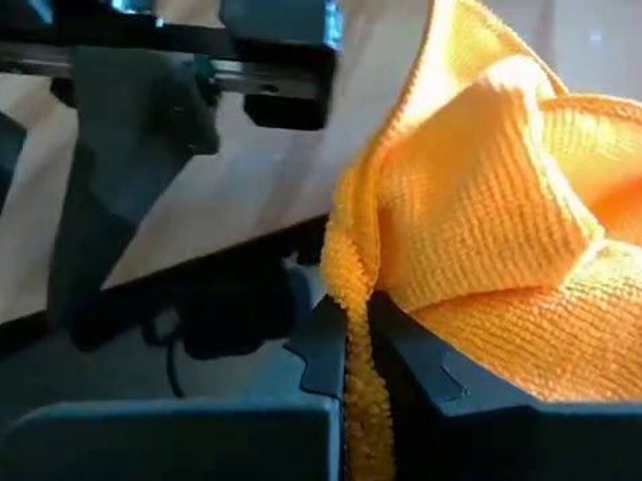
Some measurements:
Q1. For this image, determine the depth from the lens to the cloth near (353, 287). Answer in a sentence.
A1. Along the camera's viewing axis, the cloth near (353, 287) is 3.8 inches out.

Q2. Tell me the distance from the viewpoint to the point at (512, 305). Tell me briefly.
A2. The point at (512, 305) is at a depth of 3.9 inches.

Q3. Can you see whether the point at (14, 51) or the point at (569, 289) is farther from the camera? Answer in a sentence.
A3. Out of the point at (14, 51) and the point at (569, 289), the one further from the camera is the point at (14, 51).

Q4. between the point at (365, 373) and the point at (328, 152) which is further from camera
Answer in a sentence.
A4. Comparing the point at (328, 152) and the point at (365, 373), the more distant object is the point at (328, 152).

